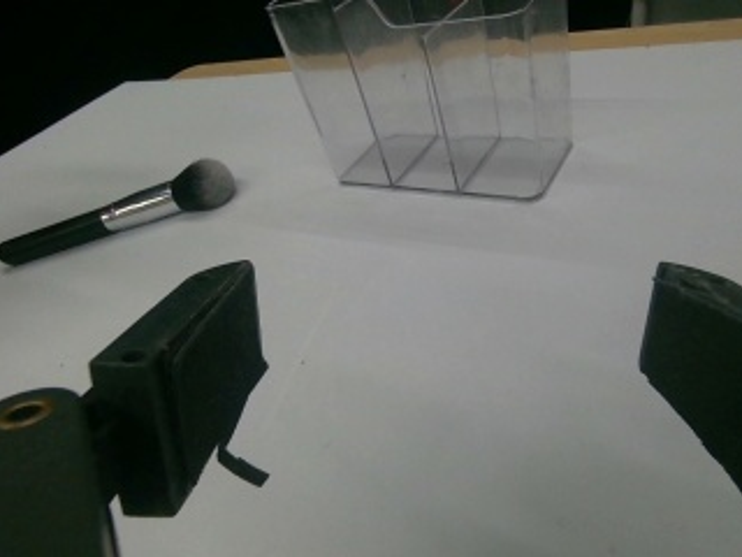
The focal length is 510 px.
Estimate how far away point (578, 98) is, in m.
0.308
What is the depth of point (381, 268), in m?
0.234
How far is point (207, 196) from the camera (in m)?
0.313
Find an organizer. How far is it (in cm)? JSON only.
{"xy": [434, 75], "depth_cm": 21.5}
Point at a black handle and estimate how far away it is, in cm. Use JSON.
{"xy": [82, 228], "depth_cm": 32.0}
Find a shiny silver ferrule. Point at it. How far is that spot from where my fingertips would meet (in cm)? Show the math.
Where the fingertips would meet: pixel (451, 307), depth ≈ 11.2 cm
Shiny silver ferrule: pixel (147, 205), depth ≈ 31.8 cm
Forward = object depth − fingertip depth = 31.8 − 11.2 = 20.6 cm
Right of the fingertips ≈ -17.6 cm
Down from the fingertips ≈ -5.3 cm
Distance = √(forward² + right² + down²) = √(20.6² + (-17.6)² + (-5.3)²) = 27.6 cm
